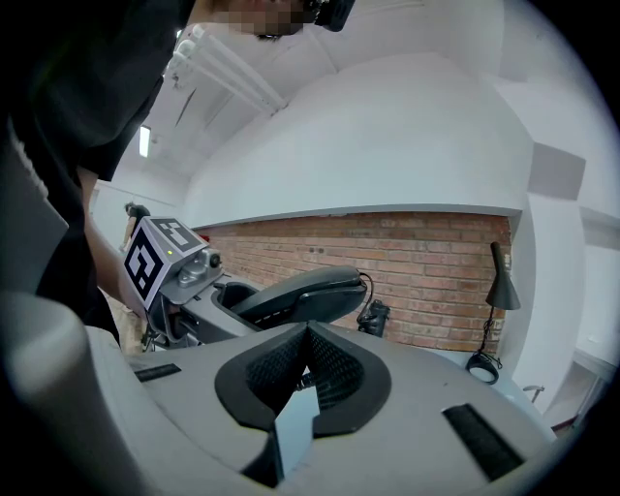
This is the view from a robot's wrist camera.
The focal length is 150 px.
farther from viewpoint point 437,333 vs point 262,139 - Point 262,139.
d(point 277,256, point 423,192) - 100.0 cm.
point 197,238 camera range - 16.1 cm.
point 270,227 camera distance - 120.5 cm.
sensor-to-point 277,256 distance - 111.3 cm.
